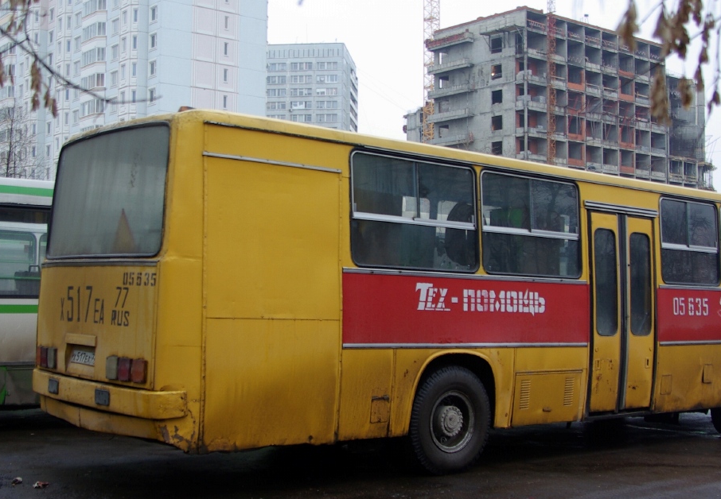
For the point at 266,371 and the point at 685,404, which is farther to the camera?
the point at 685,404

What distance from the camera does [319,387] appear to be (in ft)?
24.8

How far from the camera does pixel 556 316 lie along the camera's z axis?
9.65 meters

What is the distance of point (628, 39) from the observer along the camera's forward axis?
3959 millimetres

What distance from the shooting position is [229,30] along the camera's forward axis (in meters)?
74.9

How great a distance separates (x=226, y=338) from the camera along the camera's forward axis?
705 cm

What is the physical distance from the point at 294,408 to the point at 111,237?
2041mm

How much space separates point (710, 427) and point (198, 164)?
942 cm

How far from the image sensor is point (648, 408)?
1067cm

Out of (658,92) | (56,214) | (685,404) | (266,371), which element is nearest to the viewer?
(658,92)

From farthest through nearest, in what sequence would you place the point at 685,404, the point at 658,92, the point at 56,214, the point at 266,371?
1. the point at 685,404
2. the point at 56,214
3. the point at 266,371
4. the point at 658,92

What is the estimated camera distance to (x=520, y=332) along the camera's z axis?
924 cm

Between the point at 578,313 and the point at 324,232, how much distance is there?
351 centimetres

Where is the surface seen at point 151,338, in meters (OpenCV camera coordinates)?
(-1.52, 0.65, 6.82)

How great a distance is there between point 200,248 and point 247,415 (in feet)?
4.32

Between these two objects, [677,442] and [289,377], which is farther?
[677,442]

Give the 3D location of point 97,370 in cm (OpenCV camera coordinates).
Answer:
(-207, 95, 737)

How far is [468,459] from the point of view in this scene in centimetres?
878

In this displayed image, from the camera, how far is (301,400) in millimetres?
7410

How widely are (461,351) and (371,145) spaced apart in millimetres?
2112

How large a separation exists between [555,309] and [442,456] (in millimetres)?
2092

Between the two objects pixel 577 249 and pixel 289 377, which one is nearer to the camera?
pixel 289 377

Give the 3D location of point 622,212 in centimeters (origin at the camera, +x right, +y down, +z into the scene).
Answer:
(302, -43, 1061)
